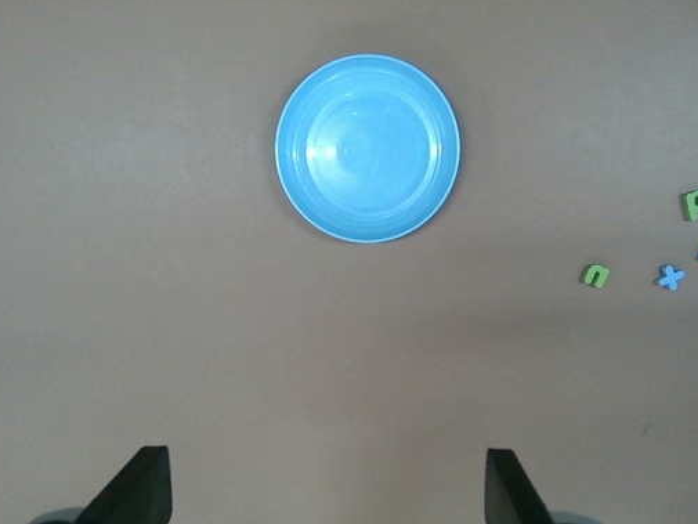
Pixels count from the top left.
[request] Edge to edge, how wide is the blue plate?
[reply] 0.199 m
